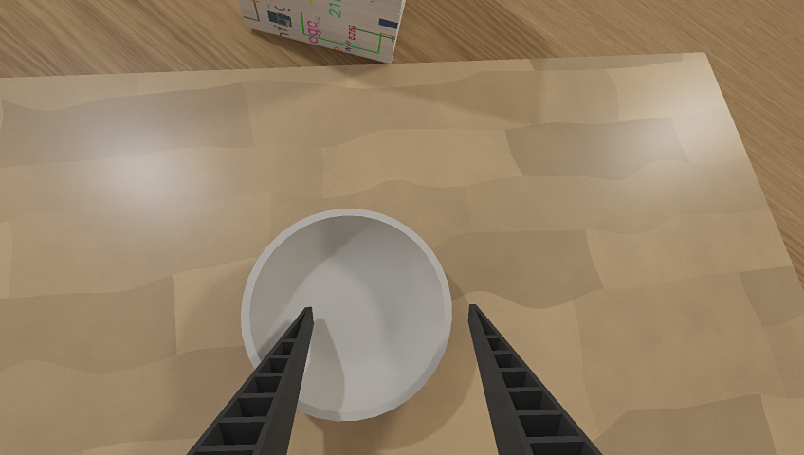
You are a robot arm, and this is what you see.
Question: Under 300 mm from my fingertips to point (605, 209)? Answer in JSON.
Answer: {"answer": true}

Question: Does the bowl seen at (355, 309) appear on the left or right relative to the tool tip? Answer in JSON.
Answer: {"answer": "left"}

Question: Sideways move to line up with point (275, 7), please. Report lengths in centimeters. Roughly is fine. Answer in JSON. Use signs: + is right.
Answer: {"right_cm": -5}

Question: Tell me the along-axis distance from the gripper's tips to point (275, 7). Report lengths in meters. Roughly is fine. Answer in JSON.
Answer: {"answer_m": 0.08}

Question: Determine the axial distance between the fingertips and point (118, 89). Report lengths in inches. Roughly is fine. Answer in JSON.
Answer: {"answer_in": 3}

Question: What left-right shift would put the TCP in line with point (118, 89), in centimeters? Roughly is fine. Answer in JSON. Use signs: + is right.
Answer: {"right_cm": -12}

